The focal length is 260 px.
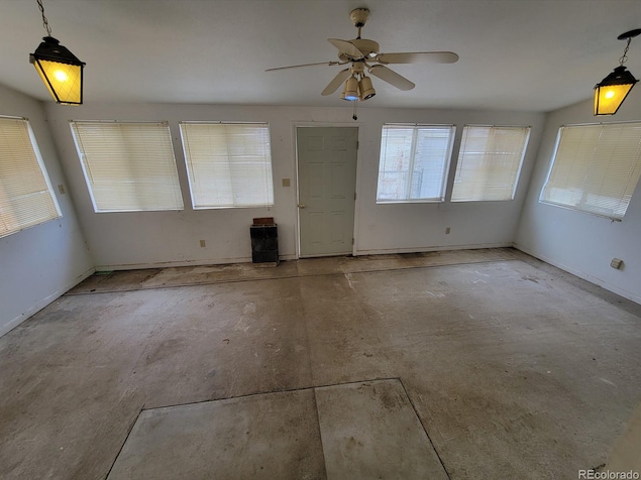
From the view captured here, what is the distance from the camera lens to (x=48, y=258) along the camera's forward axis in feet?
10.1

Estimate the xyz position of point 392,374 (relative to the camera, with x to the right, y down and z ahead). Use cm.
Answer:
(58, 110, 208)

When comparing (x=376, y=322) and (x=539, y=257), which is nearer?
(x=376, y=322)

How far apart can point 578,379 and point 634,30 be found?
107 inches

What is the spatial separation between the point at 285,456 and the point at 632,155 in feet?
15.7

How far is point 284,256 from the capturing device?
167 inches

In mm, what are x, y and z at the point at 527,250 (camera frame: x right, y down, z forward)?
(3637, 186, 4491)

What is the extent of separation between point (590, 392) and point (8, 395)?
437 cm

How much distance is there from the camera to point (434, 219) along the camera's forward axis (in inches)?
174

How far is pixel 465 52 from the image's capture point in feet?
7.33

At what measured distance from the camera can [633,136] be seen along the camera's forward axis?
3.02m

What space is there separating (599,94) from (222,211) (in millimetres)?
4298

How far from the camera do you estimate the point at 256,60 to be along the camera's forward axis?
2.31m

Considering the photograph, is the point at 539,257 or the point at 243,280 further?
the point at 539,257

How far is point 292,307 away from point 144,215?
2.61m

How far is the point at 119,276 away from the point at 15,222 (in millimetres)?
1266

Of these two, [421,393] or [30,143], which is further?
[30,143]

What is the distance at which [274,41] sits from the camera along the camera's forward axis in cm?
204

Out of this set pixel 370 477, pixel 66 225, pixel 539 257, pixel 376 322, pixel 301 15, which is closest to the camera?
pixel 370 477

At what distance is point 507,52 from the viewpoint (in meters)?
2.25

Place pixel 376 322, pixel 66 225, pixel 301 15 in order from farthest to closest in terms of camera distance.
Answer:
pixel 66 225 → pixel 376 322 → pixel 301 15

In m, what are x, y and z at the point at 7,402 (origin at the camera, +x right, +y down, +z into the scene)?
(-2.27, 1.18, 1.86)

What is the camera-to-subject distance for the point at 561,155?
12.6 feet
